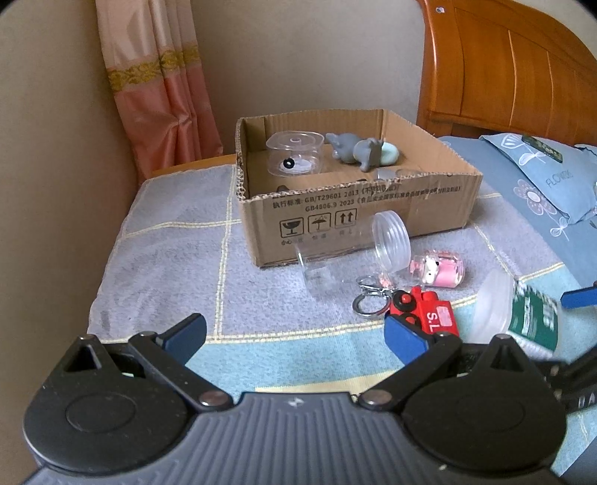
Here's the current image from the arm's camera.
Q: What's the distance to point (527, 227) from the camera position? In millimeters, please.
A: 274
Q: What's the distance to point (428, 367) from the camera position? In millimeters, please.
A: 70
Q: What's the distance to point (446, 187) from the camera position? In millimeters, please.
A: 226
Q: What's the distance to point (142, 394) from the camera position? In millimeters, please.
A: 55
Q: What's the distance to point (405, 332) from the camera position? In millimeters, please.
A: 106
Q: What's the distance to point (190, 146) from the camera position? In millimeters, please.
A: 596
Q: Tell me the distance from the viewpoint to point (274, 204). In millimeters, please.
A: 205
